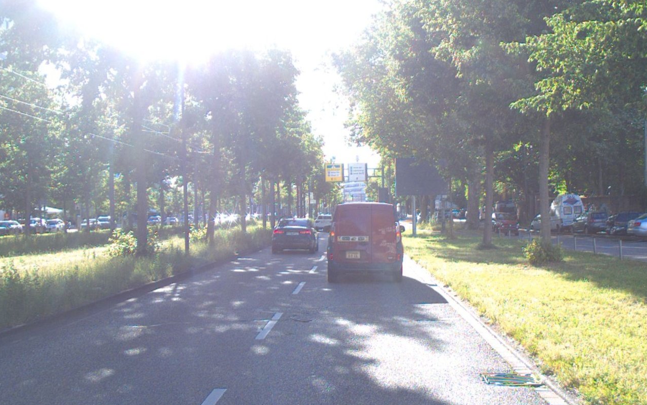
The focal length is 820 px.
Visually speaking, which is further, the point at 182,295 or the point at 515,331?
the point at 182,295

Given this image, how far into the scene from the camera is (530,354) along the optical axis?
359 inches

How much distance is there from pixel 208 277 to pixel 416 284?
553 centimetres

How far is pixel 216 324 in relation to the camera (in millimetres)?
11844

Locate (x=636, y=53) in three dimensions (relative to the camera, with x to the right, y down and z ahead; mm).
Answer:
(4606, -2098, 11912)

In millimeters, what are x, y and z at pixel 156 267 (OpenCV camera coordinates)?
(-3788, 1400, 18995)

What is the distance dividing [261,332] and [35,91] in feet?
115

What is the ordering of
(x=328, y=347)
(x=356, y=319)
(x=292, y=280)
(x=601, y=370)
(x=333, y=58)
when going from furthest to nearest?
(x=333, y=58) > (x=292, y=280) > (x=356, y=319) > (x=328, y=347) > (x=601, y=370)

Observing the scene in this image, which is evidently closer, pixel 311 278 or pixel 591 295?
pixel 591 295

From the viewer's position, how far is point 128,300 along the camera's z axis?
1535 centimetres

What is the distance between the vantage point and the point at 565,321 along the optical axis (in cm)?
1048

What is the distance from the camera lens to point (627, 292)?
13.4 meters

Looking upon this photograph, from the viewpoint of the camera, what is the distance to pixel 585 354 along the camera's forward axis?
820cm

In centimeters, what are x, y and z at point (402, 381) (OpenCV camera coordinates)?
(75, 161, 773)

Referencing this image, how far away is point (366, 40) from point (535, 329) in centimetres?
4046

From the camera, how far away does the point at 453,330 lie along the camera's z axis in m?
11.1

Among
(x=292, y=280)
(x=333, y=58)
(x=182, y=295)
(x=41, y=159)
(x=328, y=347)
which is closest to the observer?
(x=328, y=347)

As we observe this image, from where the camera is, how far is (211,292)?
1680 cm

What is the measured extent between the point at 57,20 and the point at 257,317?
551 centimetres

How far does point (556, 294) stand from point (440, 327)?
3.20 meters

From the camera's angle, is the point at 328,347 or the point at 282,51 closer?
the point at 328,347

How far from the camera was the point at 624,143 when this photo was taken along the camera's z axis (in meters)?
62.5

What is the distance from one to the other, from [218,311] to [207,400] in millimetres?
6489
